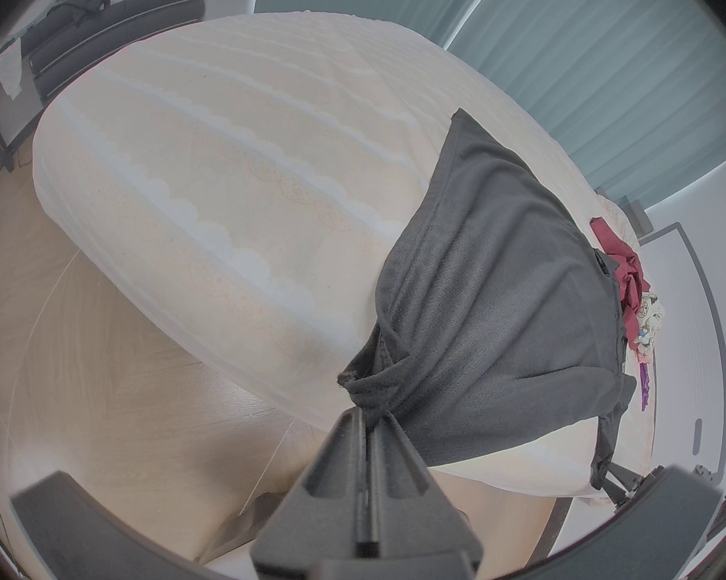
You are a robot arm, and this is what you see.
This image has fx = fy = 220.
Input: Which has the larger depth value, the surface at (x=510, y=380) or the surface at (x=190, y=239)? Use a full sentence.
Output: Measured from the camera, the farther of the surface at (x=510, y=380) and the surface at (x=190, y=239) is the surface at (x=510, y=380).
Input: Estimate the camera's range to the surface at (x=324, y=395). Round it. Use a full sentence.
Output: The camera depth at the surface at (x=324, y=395) is 13 cm.
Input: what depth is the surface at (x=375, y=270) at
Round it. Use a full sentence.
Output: The distance between the lens and the surface at (x=375, y=270) is 14 cm.
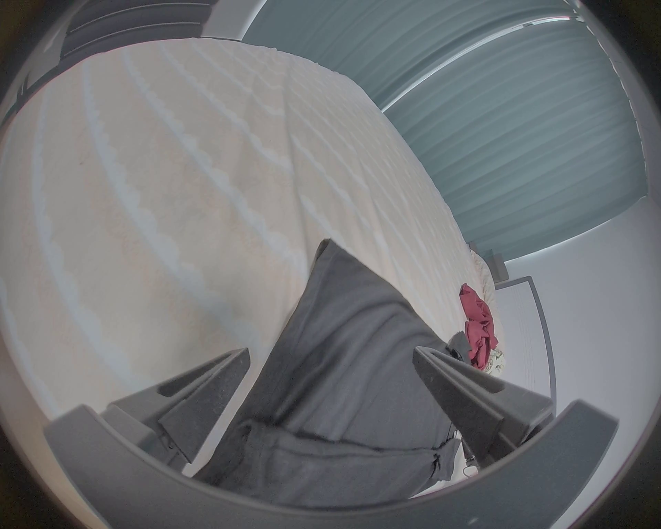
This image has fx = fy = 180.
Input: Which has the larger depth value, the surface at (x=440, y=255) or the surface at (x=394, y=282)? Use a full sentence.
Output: Measured from the camera, the farther of the surface at (x=440, y=255) and the surface at (x=394, y=282) is the surface at (x=440, y=255).
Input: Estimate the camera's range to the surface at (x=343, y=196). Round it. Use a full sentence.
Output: The camera depth at the surface at (x=343, y=196) is 27 cm.
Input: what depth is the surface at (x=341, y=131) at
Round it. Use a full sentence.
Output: The distance between the lens and the surface at (x=341, y=131) is 36 cm.
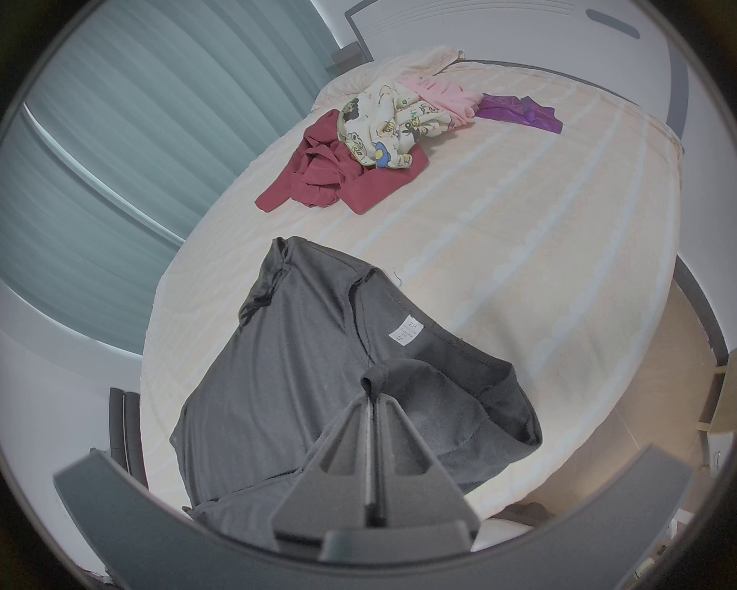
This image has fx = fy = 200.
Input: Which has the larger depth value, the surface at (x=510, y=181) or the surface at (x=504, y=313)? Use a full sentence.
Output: Measured from the camera, the farther of the surface at (x=510, y=181) and the surface at (x=504, y=313) is the surface at (x=510, y=181).
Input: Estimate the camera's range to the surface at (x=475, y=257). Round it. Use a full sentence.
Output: The camera depth at the surface at (x=475, y=257) is 19 cm.
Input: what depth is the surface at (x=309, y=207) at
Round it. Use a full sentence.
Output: The distance between the lens and the surface at (x=309, y=207) is 36 cm.
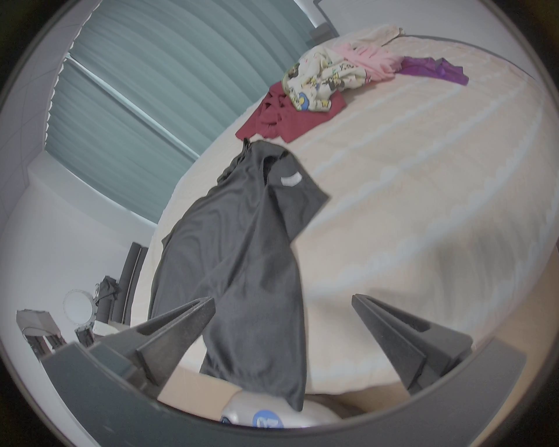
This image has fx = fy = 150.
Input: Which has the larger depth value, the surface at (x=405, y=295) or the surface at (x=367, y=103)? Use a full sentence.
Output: Measured from the camera, the farther of the surface at (x=405, y=295) and the surface at (x=367, y=103) is the surface at (x=367, y=103).
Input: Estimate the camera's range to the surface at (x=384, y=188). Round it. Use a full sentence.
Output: The camera depth at the surface at (x=384, y=188) is 14 cm.
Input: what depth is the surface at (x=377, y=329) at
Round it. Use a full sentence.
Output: The distance between the lens and the surface at (x=377, y=329) is 6 cm.
